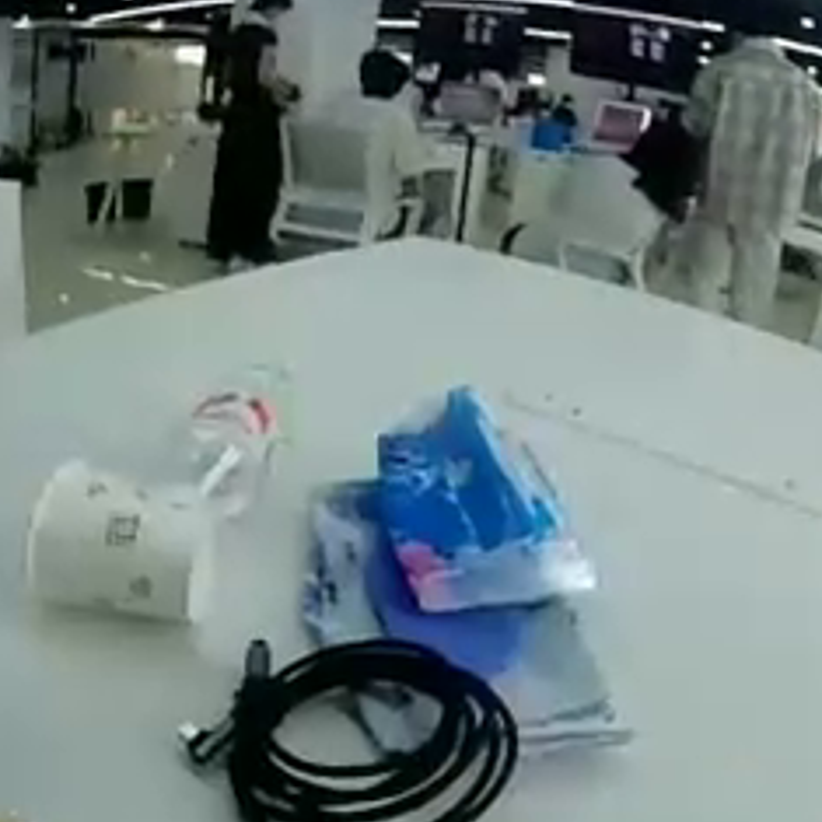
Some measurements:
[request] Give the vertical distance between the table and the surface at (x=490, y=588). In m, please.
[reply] around 0.026 metres
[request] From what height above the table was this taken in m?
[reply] around 0.239 metres
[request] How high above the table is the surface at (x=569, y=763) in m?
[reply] around 0.000 metres
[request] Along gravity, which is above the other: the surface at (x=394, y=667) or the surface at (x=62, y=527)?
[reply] the surface at (x=62, y=527)
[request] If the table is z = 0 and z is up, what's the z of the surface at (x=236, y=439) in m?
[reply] around 0.044 metres
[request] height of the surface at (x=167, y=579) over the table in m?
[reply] around 0.033 metres
